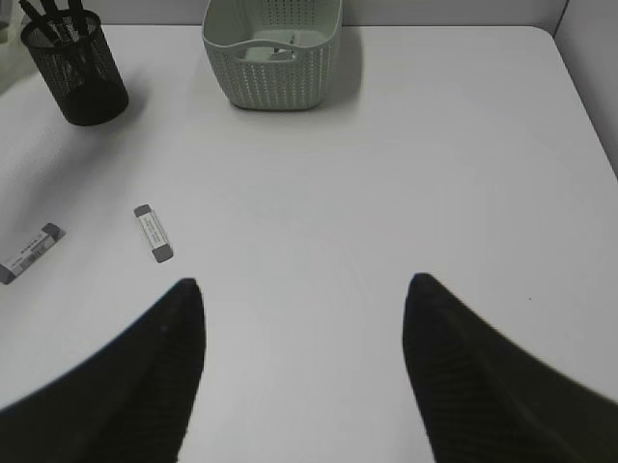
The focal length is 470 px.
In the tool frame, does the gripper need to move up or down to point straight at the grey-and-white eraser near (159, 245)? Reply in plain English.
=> In the gripper's own frame, pointing straight at the grey-and-white eraser near (159, 245) requires the gripper to move down.
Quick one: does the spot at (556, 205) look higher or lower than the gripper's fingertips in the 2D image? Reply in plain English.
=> In the 2D image, the spot at (556, 205) appears higher than the gripper's fingertips.
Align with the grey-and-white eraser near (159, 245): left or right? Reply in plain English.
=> The grey-and-white eraser near (159, 245) lies to the gripper's left.
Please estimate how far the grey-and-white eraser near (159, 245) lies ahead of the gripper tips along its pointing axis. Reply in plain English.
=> The fingertips would draw even with the grey-and-white eraser near (159, 245) after a forward move of 27.8 centimeters.
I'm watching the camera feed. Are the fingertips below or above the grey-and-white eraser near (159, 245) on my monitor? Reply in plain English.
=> The fingertips appear below the grey-and-white eraser near (159, 245) in the image.
